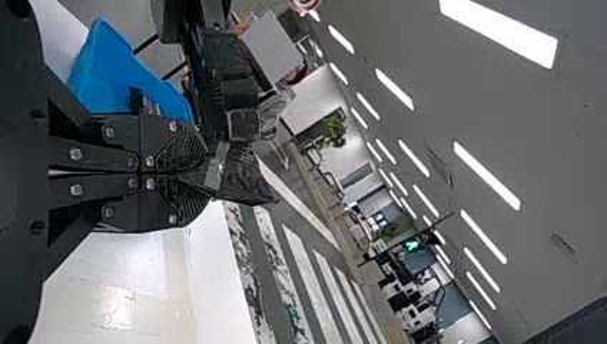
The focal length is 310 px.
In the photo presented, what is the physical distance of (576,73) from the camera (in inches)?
82.95

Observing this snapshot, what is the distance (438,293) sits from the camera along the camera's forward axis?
832.8 cm

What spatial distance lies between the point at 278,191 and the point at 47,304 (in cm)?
459.0

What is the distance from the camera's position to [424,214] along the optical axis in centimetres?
754.6

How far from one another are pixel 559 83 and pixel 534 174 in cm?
127.7

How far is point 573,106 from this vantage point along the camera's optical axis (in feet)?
7.47

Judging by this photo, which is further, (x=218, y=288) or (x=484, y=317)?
(x=484, y=317)

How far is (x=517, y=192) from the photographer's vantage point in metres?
3.79

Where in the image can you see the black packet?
(246, 172)

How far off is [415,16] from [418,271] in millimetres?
6354

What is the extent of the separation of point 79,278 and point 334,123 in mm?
6832

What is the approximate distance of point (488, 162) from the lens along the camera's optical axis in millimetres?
3994

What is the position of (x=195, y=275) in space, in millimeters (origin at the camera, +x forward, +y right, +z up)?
(508, -185, -173)

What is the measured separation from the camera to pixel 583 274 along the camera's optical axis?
3.51m

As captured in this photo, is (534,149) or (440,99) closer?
(534,149)

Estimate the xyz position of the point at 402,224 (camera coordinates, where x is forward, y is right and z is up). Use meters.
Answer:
(7.708, 2.348, -1.333)

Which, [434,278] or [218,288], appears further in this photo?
[434,278]

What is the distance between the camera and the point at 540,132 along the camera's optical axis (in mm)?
2770
